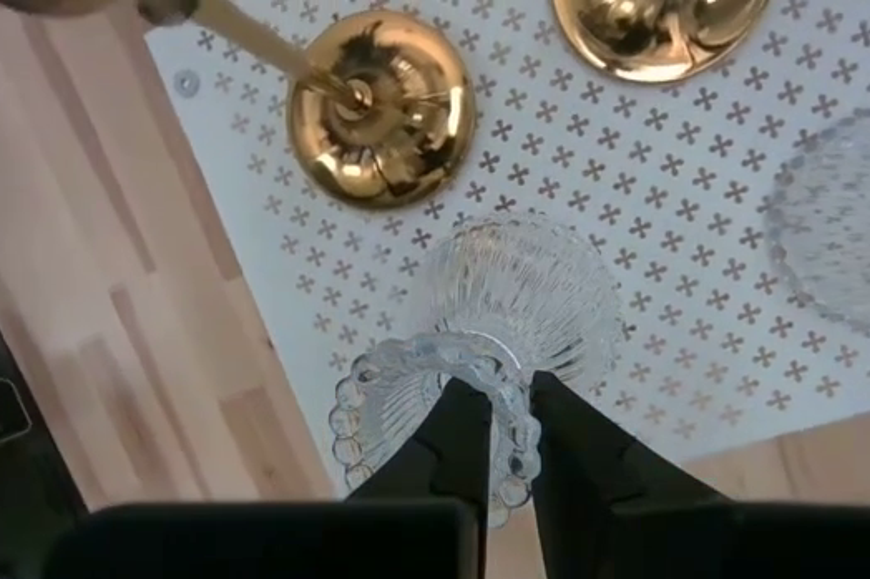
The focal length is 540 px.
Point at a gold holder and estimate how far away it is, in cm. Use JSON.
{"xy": [648, 40], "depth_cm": 16.5}
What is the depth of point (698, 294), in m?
0.182
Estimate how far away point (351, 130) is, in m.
0.174
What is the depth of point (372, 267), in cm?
19.8
